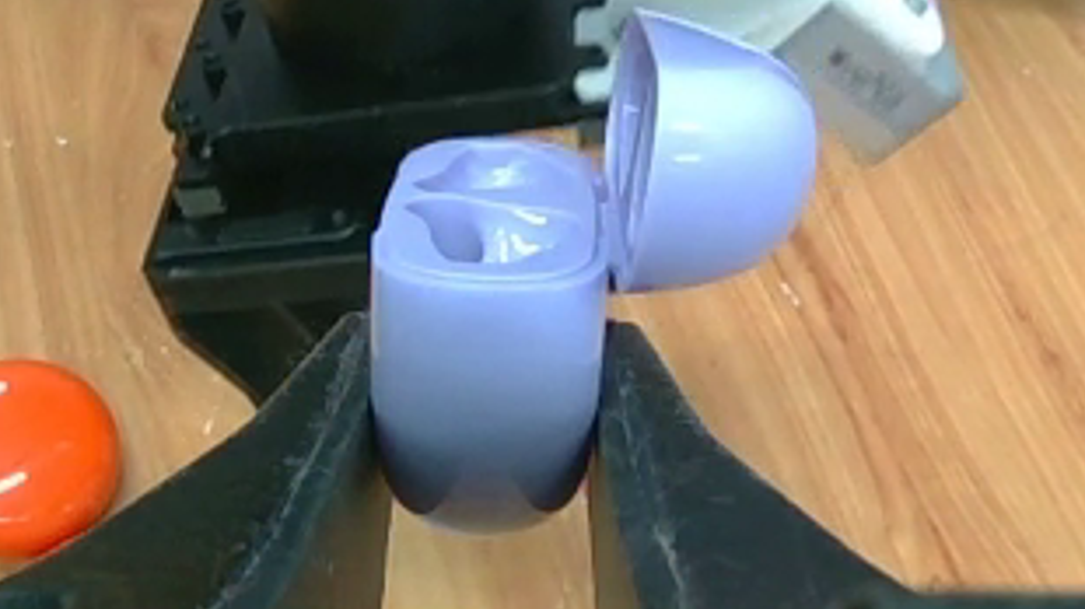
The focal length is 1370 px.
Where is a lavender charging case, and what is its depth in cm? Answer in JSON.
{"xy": [505, 246], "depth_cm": 11.8}
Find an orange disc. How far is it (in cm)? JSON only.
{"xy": [15, 446], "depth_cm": 32.5}
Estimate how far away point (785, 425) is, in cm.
42.2
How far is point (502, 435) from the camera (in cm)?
11.4
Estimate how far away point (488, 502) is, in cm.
11.8
